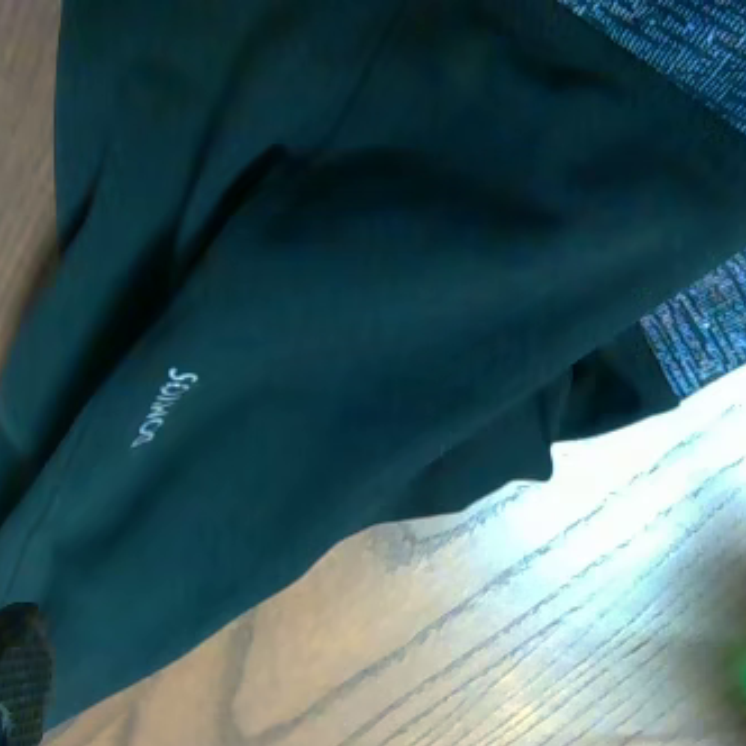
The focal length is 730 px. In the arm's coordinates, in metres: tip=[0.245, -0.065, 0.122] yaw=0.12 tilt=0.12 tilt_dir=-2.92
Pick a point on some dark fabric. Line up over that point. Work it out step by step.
Dark fabric: at (394, 192)
Going straight down, the gripper lands at: (468, 323)
Gap right in the picture ~ -0.020 m
Gap up in the picture ~ 0.040 m
Picture right, in the arm's axes = (cos(yaw), sin(yaw)) = (cos(0.12), sin(0.12)) = (0.993, 0.120)
Picture up, in the arm's axes = (-sin(yaw), cos(yaw)) = (-0.120, 0.993)
Move = gap right * picture right + gap up * picture up = -0.020 * (0.993, 0.120) + 0.040 * (-0.120, 0.993) = (-0.025, 0.037) m
Goal = tip + move = (0.245, -0.065) + (-0.025, 0.037) = (0.220, -0.028) m
Length of the move = sqrt((-0.025)**2 + 0.037**2) = 0.045 m
Lined up before moving (within 0.02 m)? 0.045 >= 0.02, so no
